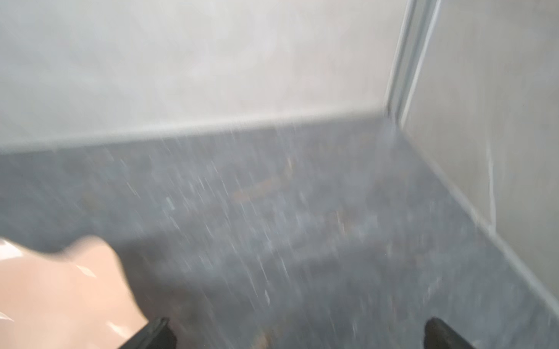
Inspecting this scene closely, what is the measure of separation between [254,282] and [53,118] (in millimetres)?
424

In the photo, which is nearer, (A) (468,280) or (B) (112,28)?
(A) (468,280)

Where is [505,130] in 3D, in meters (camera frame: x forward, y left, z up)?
(0.299, -0.284, 0.052)

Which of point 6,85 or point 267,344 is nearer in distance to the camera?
point 267,344

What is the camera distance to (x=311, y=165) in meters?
0.41

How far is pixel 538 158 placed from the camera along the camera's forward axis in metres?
0.27

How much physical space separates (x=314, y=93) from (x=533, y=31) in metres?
0.30

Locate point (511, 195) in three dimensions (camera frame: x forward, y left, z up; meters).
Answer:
(0.292, -0.287, -0.024)

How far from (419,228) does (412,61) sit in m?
0.28

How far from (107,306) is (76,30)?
0.37 m

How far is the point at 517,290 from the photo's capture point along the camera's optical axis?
0.25 meters

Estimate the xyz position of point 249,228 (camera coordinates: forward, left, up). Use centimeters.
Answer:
(33.1, 3.7, -6.4)

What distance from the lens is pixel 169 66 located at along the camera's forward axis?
430 mm

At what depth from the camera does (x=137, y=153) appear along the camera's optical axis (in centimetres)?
46.8

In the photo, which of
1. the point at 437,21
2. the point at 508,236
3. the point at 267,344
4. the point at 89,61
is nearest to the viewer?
the point at 267,344

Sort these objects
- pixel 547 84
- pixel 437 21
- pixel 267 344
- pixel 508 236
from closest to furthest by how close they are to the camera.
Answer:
1. pixel 267 344
2. pixel 547 84
3. pixel 508 236
4. pixel 437 21

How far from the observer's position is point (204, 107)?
46.6 cm

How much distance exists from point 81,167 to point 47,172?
0.05 m

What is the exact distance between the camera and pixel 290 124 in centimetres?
50.0

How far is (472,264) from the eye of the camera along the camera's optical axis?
10.70 inches

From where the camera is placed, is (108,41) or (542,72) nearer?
(542,72)

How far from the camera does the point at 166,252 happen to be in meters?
0.31

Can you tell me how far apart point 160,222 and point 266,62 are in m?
0.28
